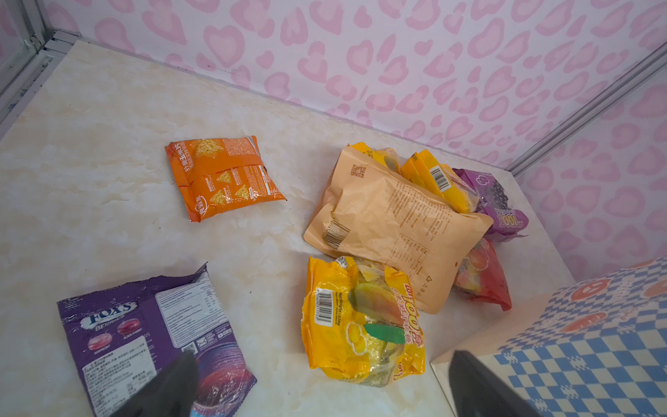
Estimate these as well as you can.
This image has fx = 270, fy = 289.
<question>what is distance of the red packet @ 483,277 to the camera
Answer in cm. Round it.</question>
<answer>Approx. 47 cm.</answer>
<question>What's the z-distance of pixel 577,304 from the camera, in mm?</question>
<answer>Approx. 329 mm.</answer>
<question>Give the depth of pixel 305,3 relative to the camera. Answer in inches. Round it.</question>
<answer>Approx. 19 in.</answer>
